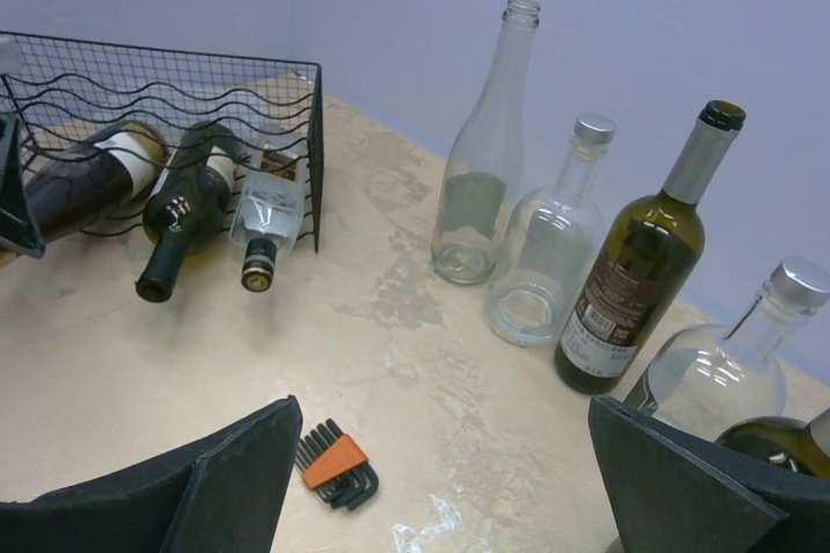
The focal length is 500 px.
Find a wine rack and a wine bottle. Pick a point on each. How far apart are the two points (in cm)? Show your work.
Wine rack: pixel (89, 83), depth ≈ 67.9 cm
Wine bottle: pixel (649, 256), depth ≈ 39.1 cm
Difference in the image plane ≈ 70.1 cm
Depth difference = 67.9 − 39.1 = 28.8 cm
Straight-line distance = √(difference in the image plane² + depth difference²) = √(70.1² + 28.8²) = 75.8 cm
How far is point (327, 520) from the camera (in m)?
0.381
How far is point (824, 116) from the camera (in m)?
0.479
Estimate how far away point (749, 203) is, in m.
0.555
